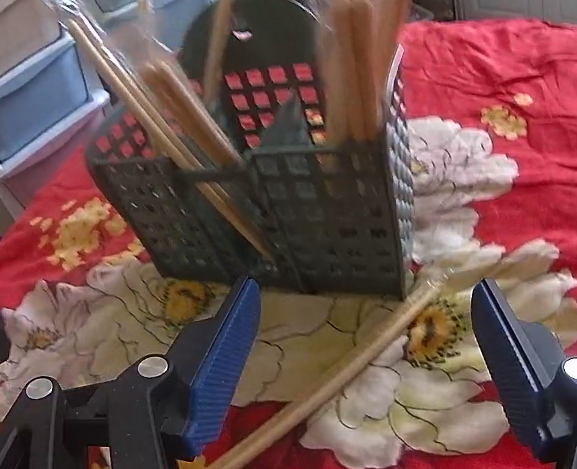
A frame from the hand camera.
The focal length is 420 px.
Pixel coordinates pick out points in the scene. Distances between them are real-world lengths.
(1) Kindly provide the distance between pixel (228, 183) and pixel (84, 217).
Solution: 24.5 centimeters
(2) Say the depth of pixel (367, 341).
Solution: 20.4 centimeters
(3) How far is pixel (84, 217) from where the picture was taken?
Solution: 37.1 centimeters
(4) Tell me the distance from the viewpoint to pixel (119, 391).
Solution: 7.4 centimeters
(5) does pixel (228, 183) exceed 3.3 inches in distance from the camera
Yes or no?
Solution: yes
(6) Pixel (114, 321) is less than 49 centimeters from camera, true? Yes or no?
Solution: yes
